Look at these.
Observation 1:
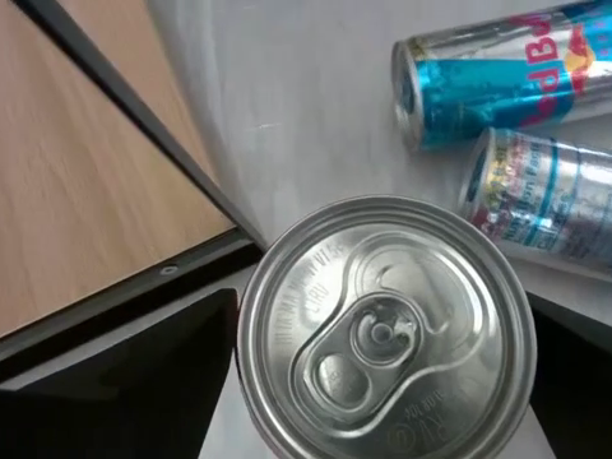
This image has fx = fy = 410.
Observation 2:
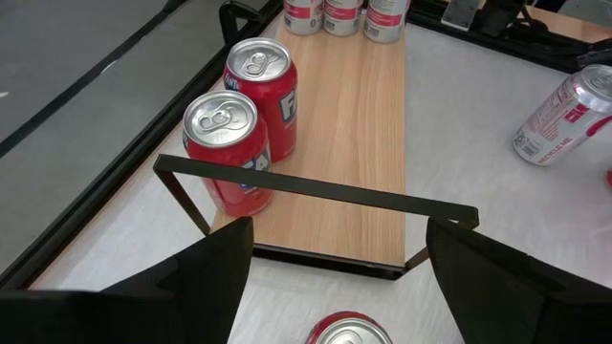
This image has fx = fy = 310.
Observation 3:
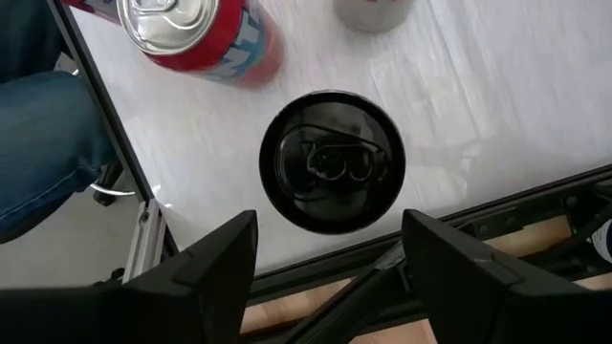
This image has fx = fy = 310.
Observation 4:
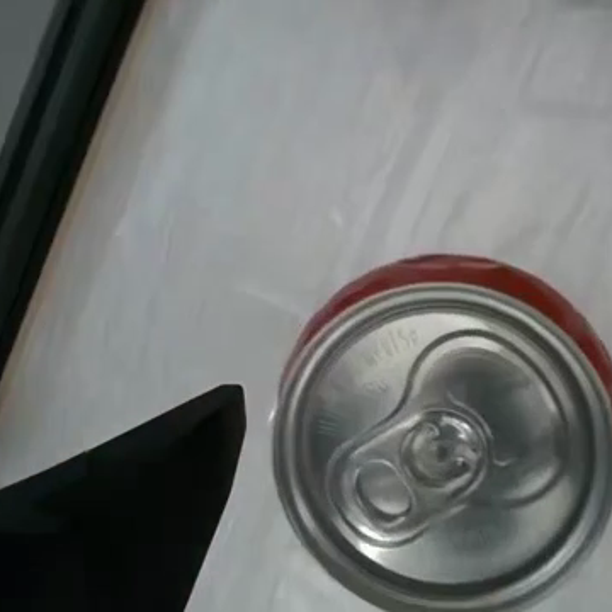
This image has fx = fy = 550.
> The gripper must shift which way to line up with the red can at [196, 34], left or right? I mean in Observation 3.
Left
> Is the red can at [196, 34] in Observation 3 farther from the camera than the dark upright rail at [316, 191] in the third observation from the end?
No
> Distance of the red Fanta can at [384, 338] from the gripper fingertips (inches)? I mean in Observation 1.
1.4 inches
